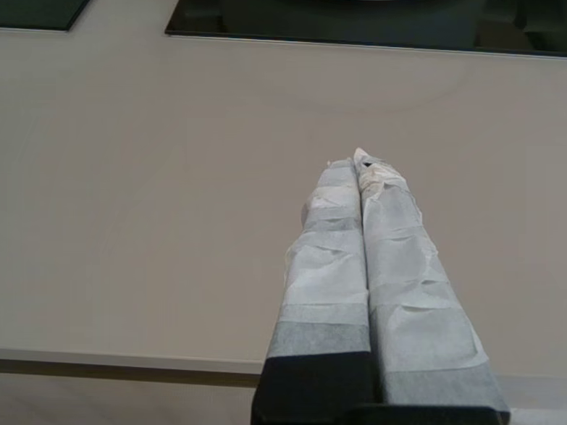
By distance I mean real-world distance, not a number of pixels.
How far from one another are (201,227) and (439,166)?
15.7cm

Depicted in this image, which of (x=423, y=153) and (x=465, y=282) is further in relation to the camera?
(x=423, y=153)

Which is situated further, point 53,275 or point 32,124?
point 32,124

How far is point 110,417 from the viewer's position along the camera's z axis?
0.230m

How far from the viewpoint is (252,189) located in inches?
11.63

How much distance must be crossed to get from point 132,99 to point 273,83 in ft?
0.341

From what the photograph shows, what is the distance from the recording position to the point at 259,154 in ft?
1.024

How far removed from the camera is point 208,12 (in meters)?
0.409

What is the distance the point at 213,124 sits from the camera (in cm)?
33.1

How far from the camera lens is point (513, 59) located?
0.358m

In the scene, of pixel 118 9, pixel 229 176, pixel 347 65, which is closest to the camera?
pixel 229 176

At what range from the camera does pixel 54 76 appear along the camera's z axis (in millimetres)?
368

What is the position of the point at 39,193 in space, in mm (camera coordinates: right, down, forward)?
(-152, -12, 303)

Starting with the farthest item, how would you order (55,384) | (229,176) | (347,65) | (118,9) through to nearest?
(118,9), (347,65), (229,176), (55,384)

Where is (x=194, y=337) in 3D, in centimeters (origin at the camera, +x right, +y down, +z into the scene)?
(-4.5, 6.3, 24.3)

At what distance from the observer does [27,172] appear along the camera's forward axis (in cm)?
31.4

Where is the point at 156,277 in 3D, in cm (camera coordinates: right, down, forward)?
(-6.9, 3.6, 26.4)

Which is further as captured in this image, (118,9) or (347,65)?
(118,9)

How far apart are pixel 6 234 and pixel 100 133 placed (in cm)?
8.9

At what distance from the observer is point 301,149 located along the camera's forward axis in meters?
0.313

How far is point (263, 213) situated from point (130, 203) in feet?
0.270

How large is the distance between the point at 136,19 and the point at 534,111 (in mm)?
335

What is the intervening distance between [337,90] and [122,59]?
6.83 inches
